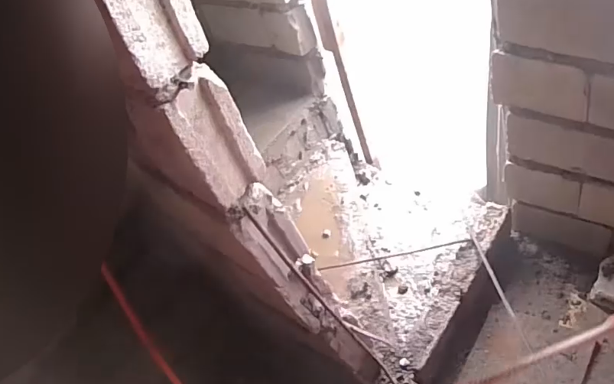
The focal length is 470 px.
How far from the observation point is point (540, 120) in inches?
47.43

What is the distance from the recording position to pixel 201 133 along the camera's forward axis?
1.992 feet

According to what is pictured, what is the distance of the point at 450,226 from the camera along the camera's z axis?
5.826ft

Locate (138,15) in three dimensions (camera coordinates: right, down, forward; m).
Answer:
(-0.193, -0.179, 0.466)

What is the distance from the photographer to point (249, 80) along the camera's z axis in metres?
2.00

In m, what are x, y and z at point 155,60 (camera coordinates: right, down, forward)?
(-0.176, -0.138, 0.494)

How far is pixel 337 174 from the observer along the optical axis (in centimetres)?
184.7

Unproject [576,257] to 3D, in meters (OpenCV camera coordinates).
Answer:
(0.976, 0.271, 1.526)

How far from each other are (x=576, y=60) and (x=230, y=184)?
0.87 meters

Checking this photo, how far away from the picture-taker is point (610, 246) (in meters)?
1.40

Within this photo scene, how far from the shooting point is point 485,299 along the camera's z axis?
56.23 inches

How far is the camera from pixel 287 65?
1790 millimetres

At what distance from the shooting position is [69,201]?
3.440 feet
